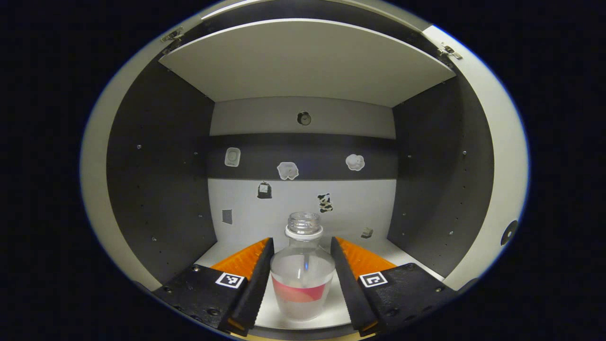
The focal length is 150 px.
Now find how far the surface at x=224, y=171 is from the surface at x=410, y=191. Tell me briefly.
Looks like 44.1 cm.
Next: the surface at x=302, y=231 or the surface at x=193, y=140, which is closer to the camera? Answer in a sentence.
The surface at x=302, y=231 is nearer.
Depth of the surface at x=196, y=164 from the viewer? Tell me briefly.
Around 27.6 cm.
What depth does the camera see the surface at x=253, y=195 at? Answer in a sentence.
It's about 33.2 cm away.
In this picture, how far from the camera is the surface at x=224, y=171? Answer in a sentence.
It's about 32.3 cm away.
